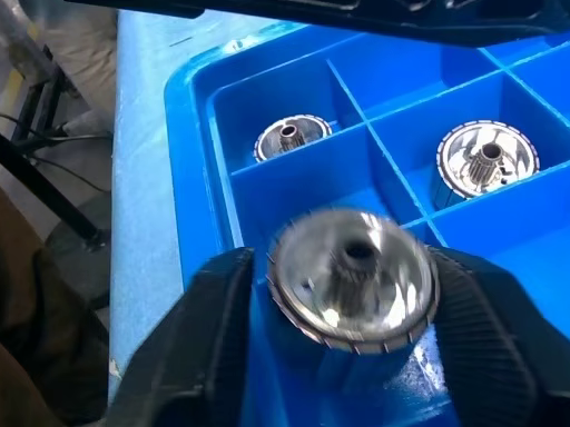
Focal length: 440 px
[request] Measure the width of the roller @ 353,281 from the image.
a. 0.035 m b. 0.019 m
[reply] a
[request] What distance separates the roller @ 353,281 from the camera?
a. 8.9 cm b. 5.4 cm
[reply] a
